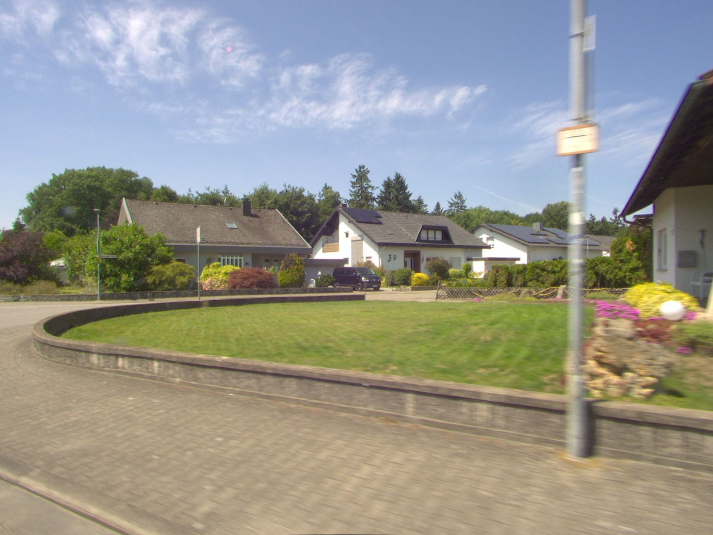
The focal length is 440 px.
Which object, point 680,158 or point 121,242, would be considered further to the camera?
point 121,242

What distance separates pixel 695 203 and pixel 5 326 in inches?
786

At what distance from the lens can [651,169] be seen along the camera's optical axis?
976 centimetres

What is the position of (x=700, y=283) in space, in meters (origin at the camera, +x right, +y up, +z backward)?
(9.81, -0.44, -12.88)

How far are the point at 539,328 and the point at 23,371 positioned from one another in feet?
28.2

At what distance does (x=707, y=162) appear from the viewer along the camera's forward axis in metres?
10.0

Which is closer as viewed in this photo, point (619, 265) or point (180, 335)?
point (180, 335)

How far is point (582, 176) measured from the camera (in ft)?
10.8

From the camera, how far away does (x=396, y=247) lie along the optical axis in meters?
44.7

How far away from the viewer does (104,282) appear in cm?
2710

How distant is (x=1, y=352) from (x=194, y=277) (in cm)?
2114

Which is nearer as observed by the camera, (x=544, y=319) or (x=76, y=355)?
(x=76, y=355)

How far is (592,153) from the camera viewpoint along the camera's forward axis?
3.25 m

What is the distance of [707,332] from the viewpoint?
19.2 ft

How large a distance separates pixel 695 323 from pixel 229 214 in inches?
1456

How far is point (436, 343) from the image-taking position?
787 cm

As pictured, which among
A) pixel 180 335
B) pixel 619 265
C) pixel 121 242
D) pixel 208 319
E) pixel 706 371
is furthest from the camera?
pixel 121 242

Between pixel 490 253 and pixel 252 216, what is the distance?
108 ft

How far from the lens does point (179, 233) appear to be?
109 feet

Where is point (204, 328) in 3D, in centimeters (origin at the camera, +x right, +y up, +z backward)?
(-391, -151, -1106)

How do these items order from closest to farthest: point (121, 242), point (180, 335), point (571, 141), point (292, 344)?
point (571, 141), point (292, 344), point (180, 335), point (121, 242)

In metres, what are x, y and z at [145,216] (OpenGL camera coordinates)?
(-16.71, 3.91, -33.96)

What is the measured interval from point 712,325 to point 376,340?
16.6ft
